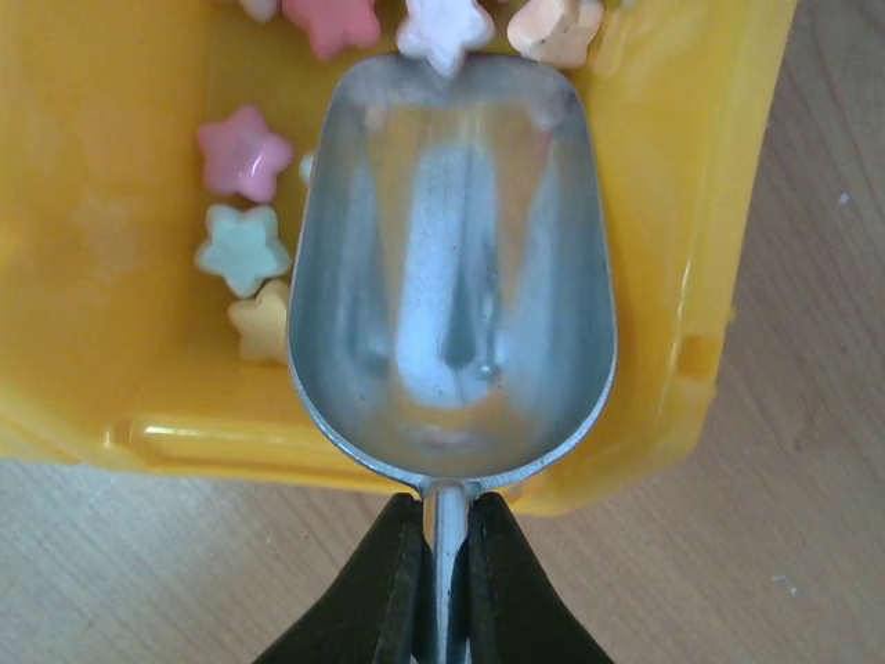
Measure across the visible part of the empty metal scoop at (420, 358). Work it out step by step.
True size ≈ 5.4 cm
Endpoints: (292, 358), (614, 358)
Size in pixels = 614 - 292 = 322 px
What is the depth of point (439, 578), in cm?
7.1
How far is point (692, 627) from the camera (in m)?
0.192
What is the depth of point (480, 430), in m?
0.093
